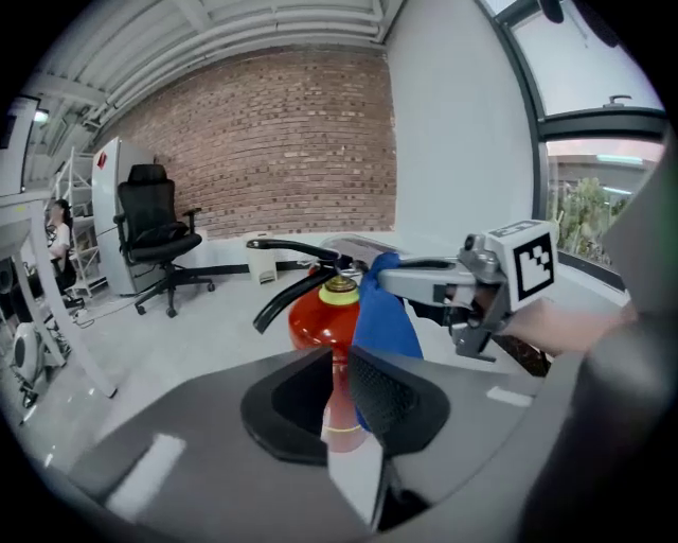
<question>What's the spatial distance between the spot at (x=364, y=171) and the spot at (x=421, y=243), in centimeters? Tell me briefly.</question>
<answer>The Euclidean distance from the spot at (x=364, y=171) to the spot at (x=421, y=243) measures 84.6 centimeters.</answer>
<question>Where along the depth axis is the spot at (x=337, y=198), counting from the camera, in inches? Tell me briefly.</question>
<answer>The distance between the lens and the spot at (x=337, y=198) is 56.1 inches.</answer>
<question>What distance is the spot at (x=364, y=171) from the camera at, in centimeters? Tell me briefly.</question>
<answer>The range from the camera to the spot at (x=364, y=171) is 136.1 centimeters.</answer>
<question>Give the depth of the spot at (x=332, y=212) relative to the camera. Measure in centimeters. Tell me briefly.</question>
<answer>Relative to the camera, the spot at (x=332, y=212) sits at a depth of 145.9 centimeters.</answer>
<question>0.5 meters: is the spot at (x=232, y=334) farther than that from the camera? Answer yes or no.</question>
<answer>yes</answer>
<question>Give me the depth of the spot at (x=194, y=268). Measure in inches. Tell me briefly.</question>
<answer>Seen from the camera, the spot at (x=194, y=268) lies at a depth of 54.9 inches.</answer>
